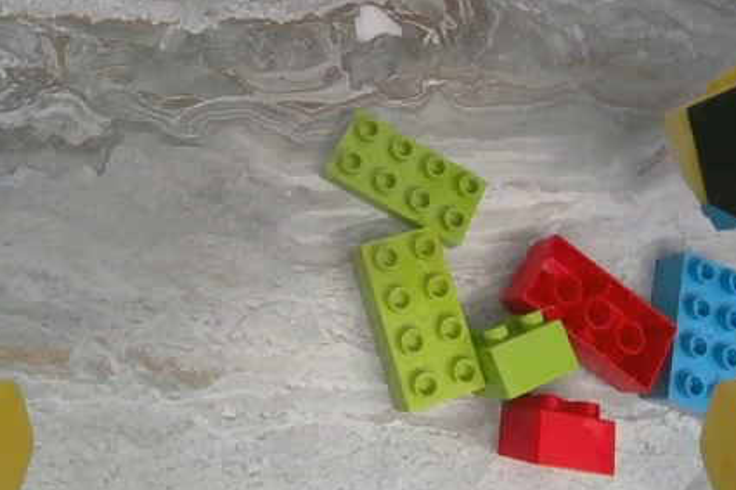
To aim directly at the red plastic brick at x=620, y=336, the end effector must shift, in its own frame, down.
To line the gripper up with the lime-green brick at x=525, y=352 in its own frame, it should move 6.0cm right and 9.8cm down.
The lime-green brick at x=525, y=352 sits 17.1cm from the gripper's fingertips.
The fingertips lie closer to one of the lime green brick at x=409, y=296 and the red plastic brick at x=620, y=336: the lime green brick.
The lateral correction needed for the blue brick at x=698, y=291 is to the right.
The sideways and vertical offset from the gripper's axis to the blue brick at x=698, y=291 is 14.3cm right and 10.2cm down.
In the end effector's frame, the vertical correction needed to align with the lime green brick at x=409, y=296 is 8.2cm down.
